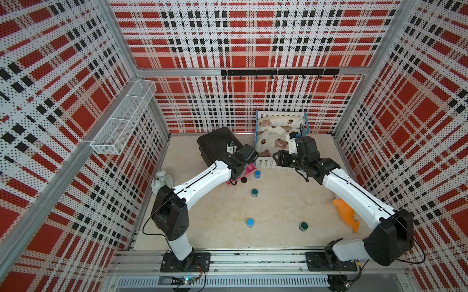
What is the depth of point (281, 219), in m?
0.874
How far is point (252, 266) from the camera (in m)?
0.746
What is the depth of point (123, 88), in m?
0.837
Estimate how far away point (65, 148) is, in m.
0.566
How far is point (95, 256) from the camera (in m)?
0.674
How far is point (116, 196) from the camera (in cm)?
78.9
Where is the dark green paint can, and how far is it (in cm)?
(303, 227), 81.6 cm
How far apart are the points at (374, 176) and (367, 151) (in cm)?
13.9
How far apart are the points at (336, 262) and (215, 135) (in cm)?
77.3
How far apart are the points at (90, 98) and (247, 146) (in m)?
0.604
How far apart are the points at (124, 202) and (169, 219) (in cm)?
53.8
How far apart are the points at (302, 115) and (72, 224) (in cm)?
112.0
